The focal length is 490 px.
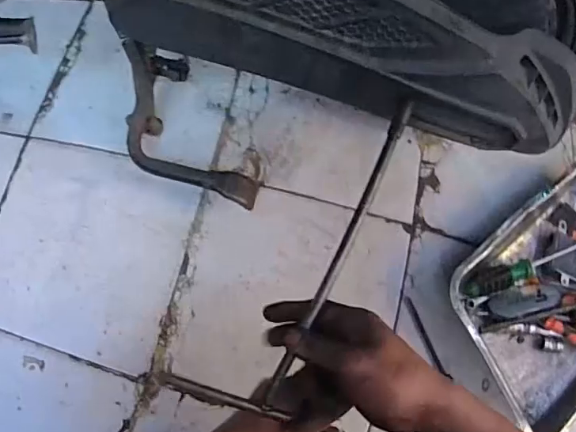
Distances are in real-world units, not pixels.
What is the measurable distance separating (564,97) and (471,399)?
29.0 cm

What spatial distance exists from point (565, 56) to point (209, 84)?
52.4 cm

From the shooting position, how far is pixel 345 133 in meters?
0.710

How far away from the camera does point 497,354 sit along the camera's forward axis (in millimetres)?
639

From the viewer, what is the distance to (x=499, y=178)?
2.383 ft

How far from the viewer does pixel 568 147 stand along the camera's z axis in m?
0.767

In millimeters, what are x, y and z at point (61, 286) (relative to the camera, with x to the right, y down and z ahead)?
(-310, 97, 614)

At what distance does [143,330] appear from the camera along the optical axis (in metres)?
0.601

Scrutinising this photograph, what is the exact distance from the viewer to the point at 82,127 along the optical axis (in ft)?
2.269

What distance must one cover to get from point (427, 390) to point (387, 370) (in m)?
0.034

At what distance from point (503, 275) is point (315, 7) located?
18.17 inches

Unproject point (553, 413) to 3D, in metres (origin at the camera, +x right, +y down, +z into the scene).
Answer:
(0.409, 0.267, 0.597)

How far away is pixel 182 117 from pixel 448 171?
0.412 metres

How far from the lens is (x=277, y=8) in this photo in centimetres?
35.6

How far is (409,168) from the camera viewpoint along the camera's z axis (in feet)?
2.332

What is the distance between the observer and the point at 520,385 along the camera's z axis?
2.038 ft

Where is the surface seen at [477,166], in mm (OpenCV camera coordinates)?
(306, -81, 732)
